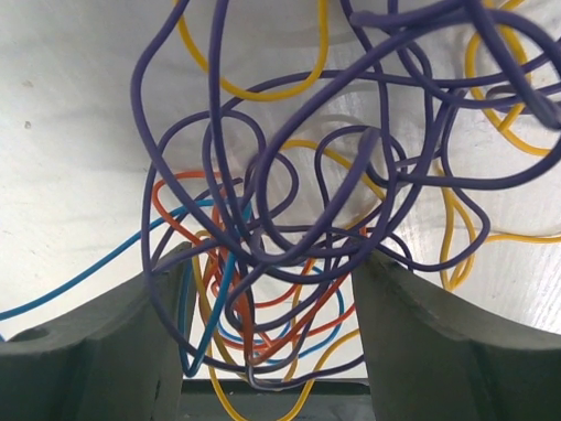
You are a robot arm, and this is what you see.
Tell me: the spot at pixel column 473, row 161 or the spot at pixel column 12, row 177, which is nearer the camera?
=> spot at pixel column 473, row 161
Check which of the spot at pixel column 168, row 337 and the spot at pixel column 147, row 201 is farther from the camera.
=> spot at pixel column 147, row 201
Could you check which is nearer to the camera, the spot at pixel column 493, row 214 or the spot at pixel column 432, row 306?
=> spot at pixel column 432, row 306
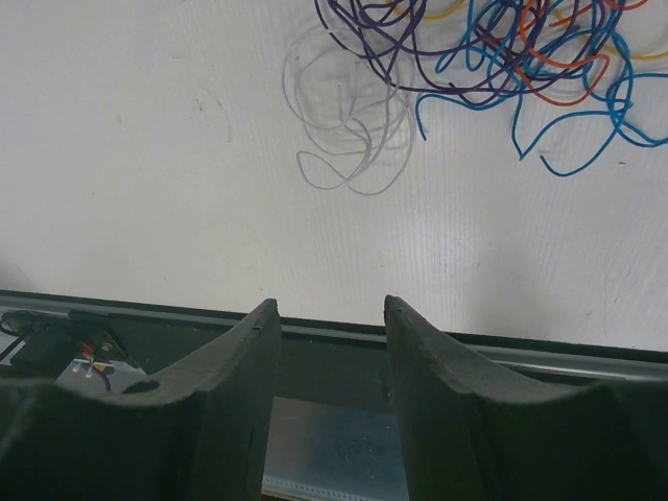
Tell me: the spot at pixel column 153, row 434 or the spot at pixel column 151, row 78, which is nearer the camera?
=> spot at pixel column 153, row 434
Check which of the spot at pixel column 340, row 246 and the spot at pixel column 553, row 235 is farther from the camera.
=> spot at pixel column 340, row 246
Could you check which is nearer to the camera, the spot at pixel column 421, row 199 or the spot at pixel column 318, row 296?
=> spot at pixel column 421, row 199
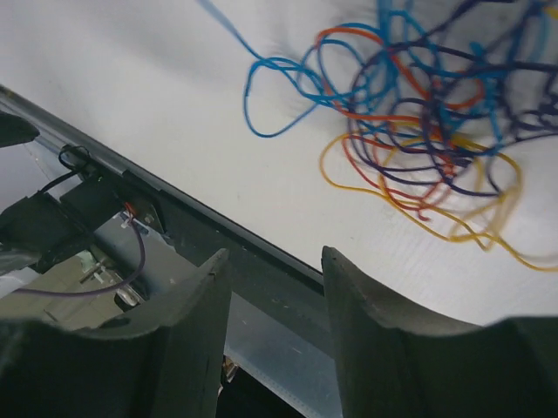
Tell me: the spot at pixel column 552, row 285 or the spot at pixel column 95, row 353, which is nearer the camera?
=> spot at pixel column 95, row 353
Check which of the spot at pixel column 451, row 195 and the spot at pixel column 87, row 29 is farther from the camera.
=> spot at pixel column 87, row 29
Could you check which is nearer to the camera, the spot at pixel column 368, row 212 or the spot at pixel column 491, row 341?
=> spot at pixel column 491, row 341
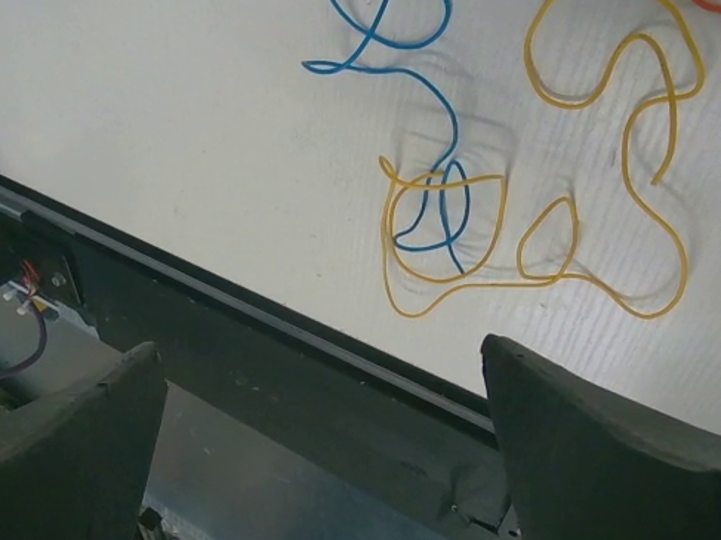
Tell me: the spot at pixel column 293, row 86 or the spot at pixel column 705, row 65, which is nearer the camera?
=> spot at pixel column 705, row 65
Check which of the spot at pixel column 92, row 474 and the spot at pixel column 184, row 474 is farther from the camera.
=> spot at pixel column 184, row 474
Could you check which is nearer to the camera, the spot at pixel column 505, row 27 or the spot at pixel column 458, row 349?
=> spot at pixel column 505, row 27
